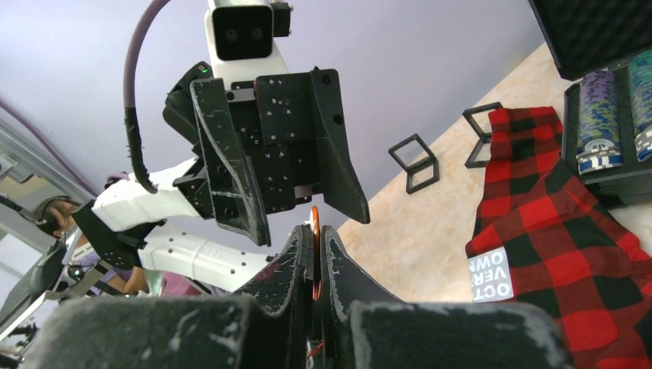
camera depth of the point at (569, 126) = 42.7 cm
the point at (199, 82) vs the point at (382, 265) nearer camera = the point at (199, 82)
the point at (211, 97) depth = 21.5 cm
